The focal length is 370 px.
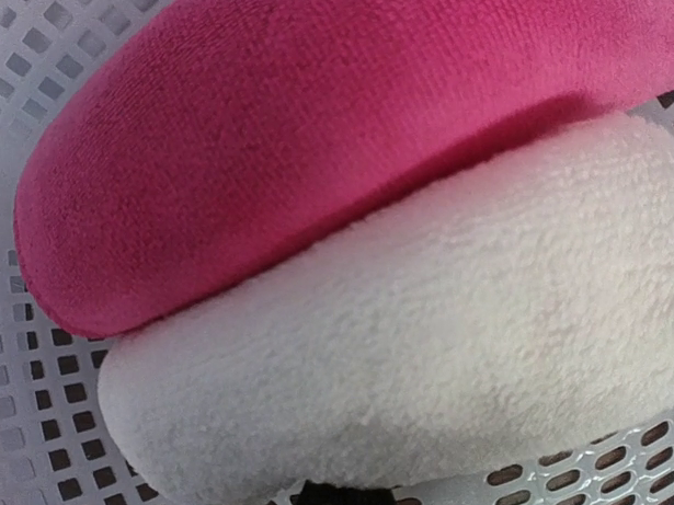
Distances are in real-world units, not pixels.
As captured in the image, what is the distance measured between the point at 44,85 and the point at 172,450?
108 millimetres

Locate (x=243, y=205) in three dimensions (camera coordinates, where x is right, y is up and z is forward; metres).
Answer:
(-0.016, 0.008, 0.063)

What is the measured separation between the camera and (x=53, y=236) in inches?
2.51

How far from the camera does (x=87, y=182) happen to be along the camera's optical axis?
6.0 centimetres

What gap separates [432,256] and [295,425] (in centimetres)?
3.7

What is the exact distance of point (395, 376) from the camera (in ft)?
0.180

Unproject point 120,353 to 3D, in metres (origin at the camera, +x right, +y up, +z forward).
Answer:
(-0.052, -0.024, 0.076)

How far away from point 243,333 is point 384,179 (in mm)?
37

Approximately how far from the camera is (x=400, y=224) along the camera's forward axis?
0.199ft

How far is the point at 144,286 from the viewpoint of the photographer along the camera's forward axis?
70mm

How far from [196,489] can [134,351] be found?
0.035 meters

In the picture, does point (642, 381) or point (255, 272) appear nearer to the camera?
point (642, 381)

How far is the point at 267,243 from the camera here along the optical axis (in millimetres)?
67

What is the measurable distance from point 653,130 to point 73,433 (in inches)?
7.00

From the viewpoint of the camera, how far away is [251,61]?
0.052 metres

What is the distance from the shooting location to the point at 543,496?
0.256 feet

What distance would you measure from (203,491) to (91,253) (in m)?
0.057

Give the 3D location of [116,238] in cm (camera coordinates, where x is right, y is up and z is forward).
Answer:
(-4.4, 0.3, 6.4)

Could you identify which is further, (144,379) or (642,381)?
(144,379)

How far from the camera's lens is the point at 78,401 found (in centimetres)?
10.3
